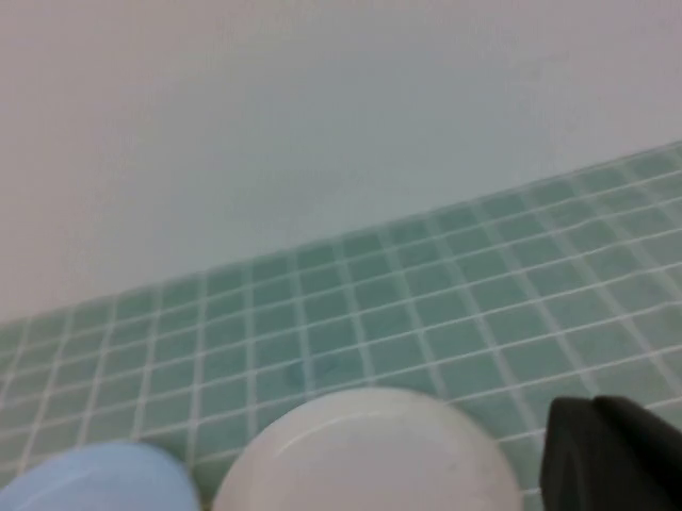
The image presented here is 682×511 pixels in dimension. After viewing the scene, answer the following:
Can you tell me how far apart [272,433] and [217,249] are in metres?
0.234

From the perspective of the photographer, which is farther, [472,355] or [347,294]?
[347,294]

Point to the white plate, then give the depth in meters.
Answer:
[362, 459], 0.426 meters

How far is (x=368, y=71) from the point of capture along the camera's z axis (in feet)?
1.730

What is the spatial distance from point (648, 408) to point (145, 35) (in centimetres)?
43.7

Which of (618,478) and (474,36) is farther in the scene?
(474,36)

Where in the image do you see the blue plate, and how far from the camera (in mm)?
(108, 482), 468 mm

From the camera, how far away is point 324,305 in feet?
1.832

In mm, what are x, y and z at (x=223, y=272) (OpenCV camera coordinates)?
(-107, 9, 632)

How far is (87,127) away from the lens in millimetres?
535

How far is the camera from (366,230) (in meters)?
0.628

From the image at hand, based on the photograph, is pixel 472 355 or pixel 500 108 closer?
pixel 472 355

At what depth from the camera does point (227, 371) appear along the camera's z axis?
1.723ft

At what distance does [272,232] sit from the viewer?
2.035 feet

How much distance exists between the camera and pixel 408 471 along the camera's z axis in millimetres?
411

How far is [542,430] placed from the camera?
0.412m

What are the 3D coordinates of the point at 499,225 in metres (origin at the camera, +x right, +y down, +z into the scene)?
(0.151, -0.035, 0.586)

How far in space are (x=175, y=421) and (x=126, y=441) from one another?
0.039 m

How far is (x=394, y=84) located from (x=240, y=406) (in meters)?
0.290
